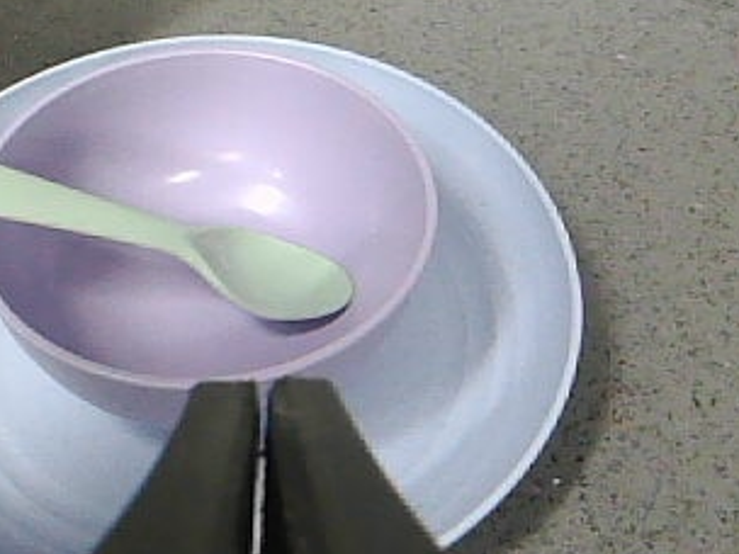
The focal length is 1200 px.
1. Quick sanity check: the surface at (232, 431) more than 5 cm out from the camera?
Yep.
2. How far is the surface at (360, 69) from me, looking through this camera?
I'd say 44.1 cm.
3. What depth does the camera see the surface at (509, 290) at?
Estimated at 39.2 cm.
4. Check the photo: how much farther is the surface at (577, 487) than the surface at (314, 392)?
That's about 24.9 cm.
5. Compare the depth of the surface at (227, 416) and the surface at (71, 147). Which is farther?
Looks like the surface at (71, 147).
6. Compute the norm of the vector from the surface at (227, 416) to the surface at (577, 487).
Somewhere around 27.1 cm.
